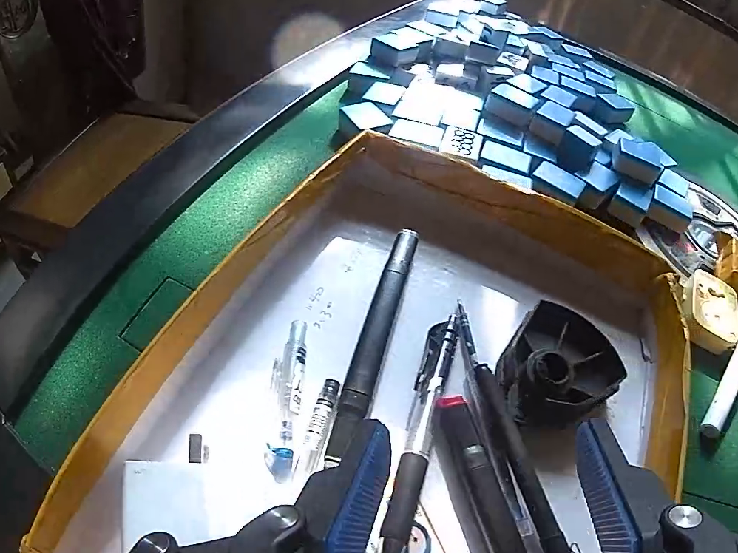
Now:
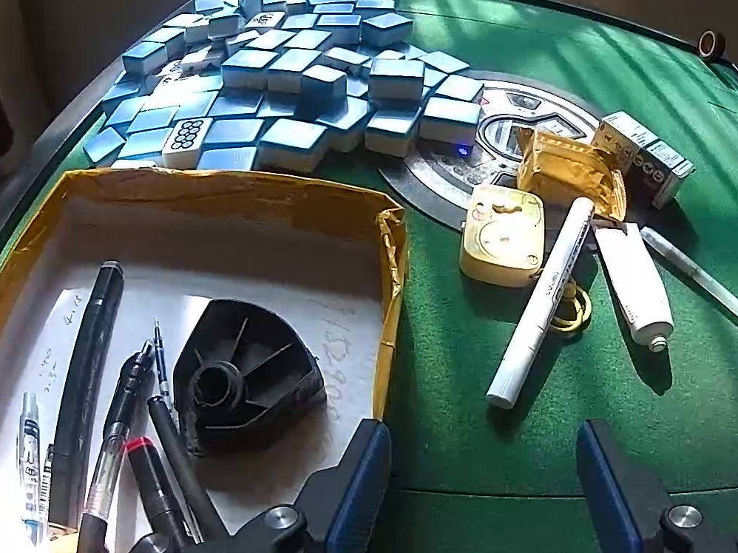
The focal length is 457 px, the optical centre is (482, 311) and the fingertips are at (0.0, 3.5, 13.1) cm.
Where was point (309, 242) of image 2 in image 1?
[584, 275]
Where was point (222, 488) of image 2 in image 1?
[534, 455]
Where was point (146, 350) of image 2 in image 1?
[453, 321]
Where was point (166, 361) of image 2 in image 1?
[474, 336]
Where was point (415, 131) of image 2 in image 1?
[648, 210]
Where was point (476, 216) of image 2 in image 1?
[698, 293]
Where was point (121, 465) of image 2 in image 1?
[436, 415]
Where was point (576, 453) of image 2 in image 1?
out of view
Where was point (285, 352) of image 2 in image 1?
[599, 357]
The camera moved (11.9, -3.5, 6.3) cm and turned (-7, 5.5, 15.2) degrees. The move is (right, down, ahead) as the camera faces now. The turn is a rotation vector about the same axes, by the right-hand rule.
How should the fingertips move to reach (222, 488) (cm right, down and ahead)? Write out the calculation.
In image 1: (534, 455)
Lens distortion: too large to triangulate
Depth by eye ~ 15.6 cm
Right of the camera ~ -10.7 cm
Down from the camera ~ 7.3 cm
Offset = (right, down, depth) - fingertips = (-10.7, 7.3, 15.6) - (0.0, 3.5, 13.1) = (-10.7, 3.8, 2.5) cm
Is that point where the fingertips would close? no
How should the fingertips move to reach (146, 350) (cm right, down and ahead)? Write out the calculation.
In image 1: (453, 321)
Lens distortion: too large to triangulate
Depth by eye ~ 17.3 cm
Right of the camera ~ -15.9 cm
Down from the camera ~ 1.8 cm
Offset = (right, down, depth) - fingertips = (-15.9, 1.8, 17.3) - (0.0, 3.5, 13.1) = (-15.9, -1.7, 4.2) cm
Is that point where the fingertips would close? no
